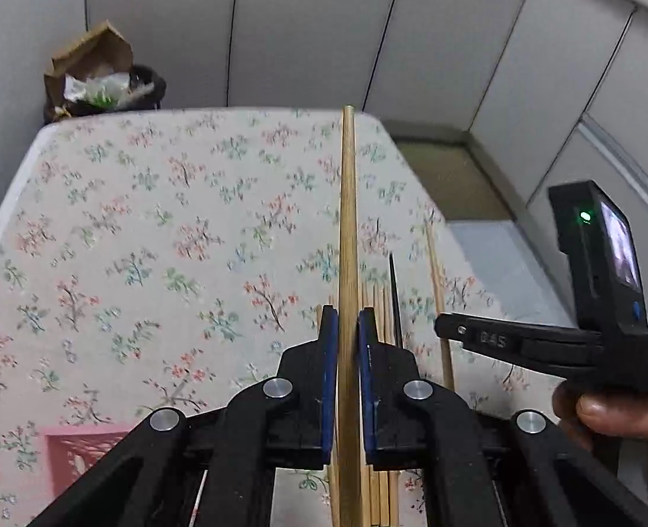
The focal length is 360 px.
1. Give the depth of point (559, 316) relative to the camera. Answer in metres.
Approx. 0.797 metres.
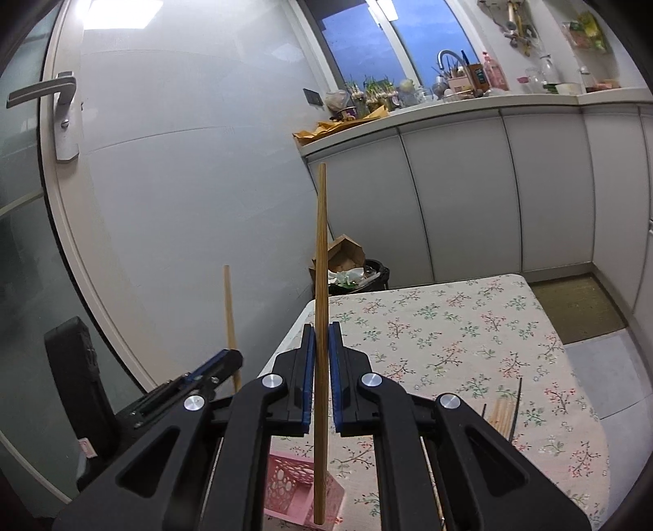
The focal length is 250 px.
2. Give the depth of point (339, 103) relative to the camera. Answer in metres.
Approx. 1.259 metres.
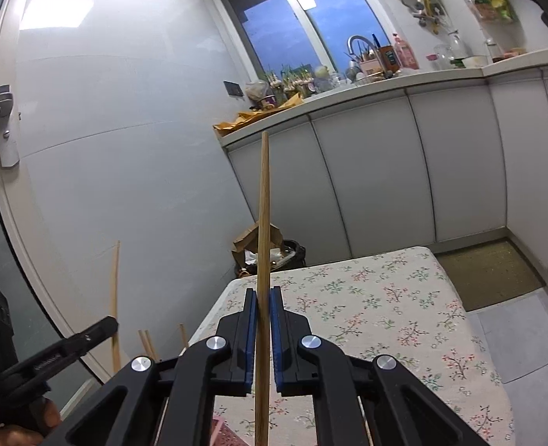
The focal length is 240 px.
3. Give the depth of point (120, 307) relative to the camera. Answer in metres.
Approx. 0.480 metres.
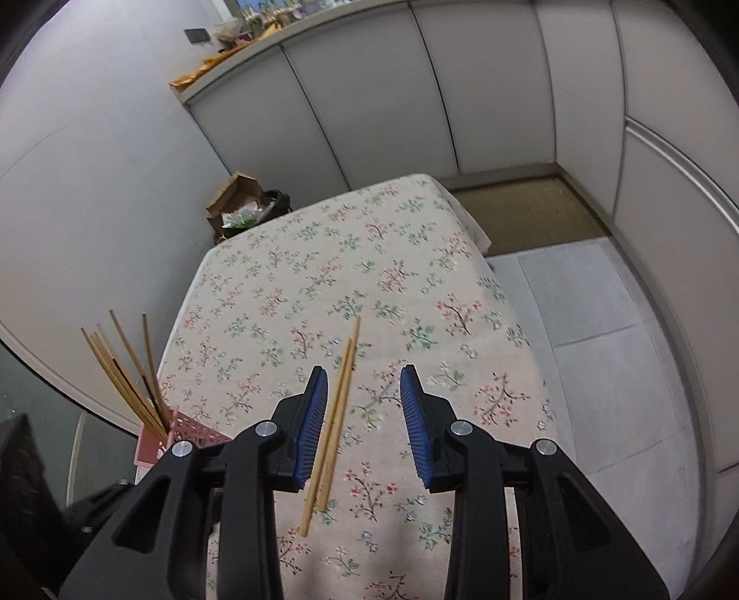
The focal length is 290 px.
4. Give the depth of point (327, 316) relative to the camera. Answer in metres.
Approx. 0.388 metres.
